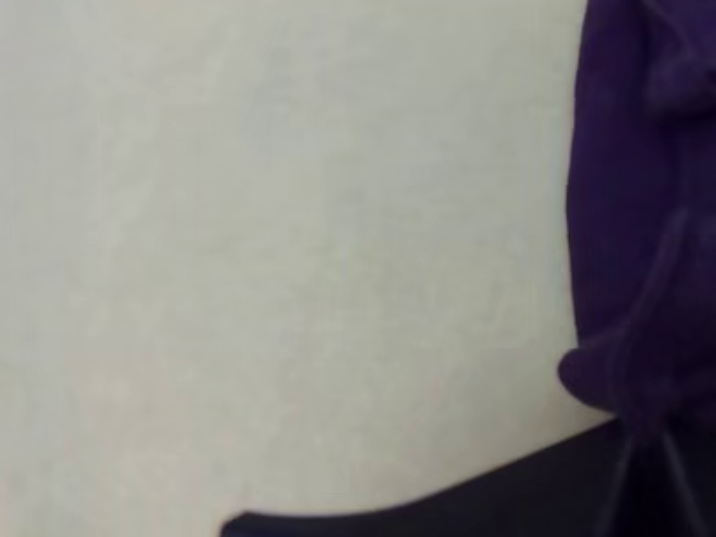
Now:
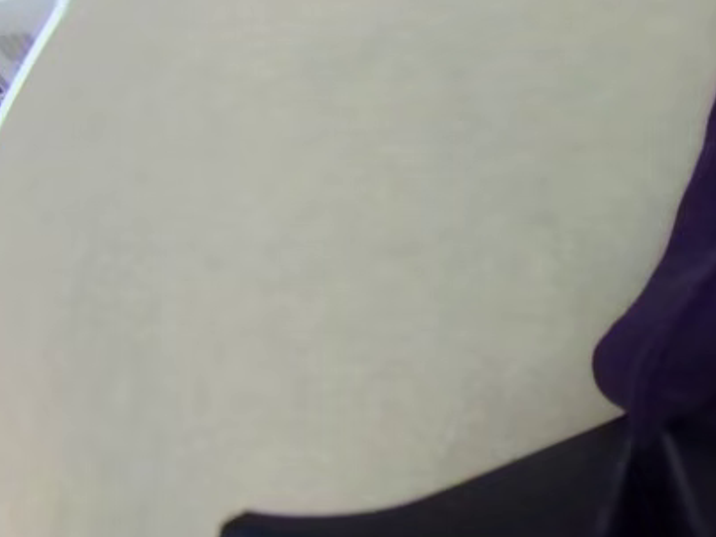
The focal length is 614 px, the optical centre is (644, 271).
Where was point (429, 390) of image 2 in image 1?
[251, 382]
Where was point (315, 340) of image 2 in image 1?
[156, 342]
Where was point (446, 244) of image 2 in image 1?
[262, 232]
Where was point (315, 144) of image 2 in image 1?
[154, 150]
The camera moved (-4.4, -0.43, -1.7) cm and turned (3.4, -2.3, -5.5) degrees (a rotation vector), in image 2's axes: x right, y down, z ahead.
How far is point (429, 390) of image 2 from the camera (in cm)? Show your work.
In image 1: (251, 382)
Lens distortion: too large to triangulate
Estimated depth ≈ 15.7 cm
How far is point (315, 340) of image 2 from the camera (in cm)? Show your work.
In image 1: (156, 342)
Lens distortion: too large to triangulate
Estimated depth ≈ 15.8 cm
